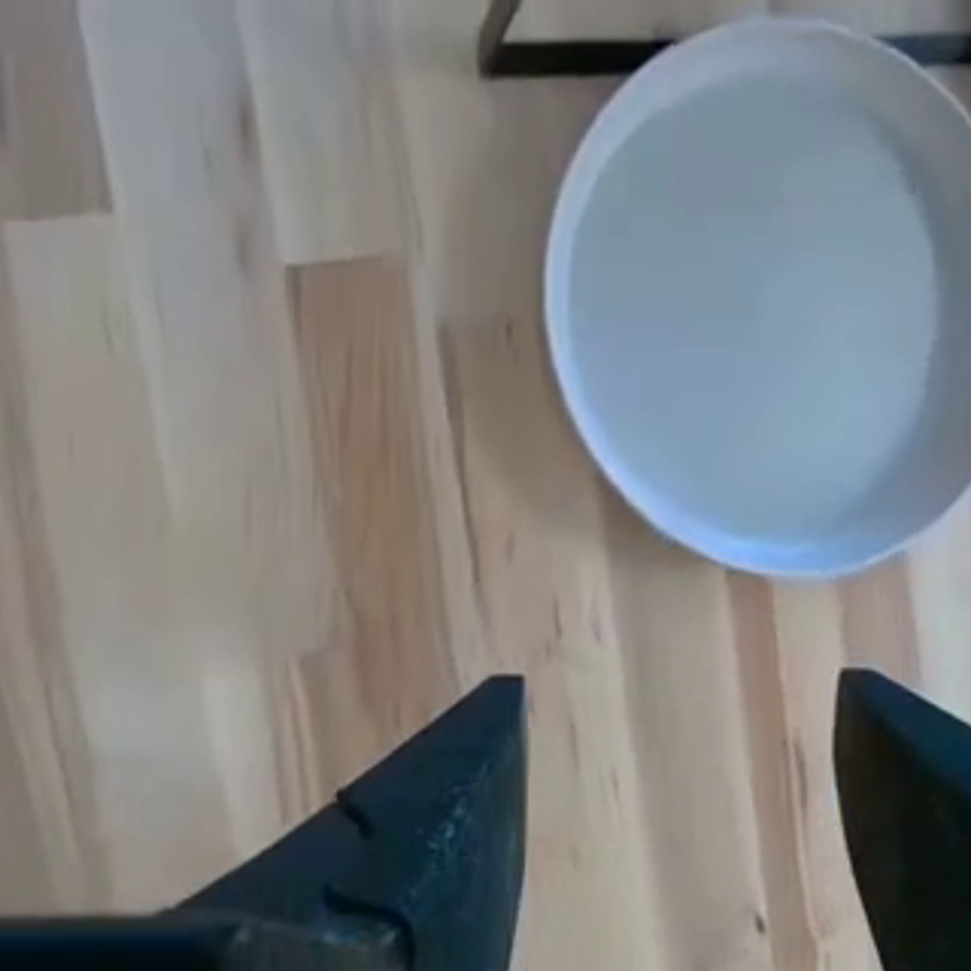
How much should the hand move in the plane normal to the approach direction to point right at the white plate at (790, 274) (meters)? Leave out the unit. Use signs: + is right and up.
0.058, 0.023
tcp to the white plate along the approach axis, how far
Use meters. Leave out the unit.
0.271
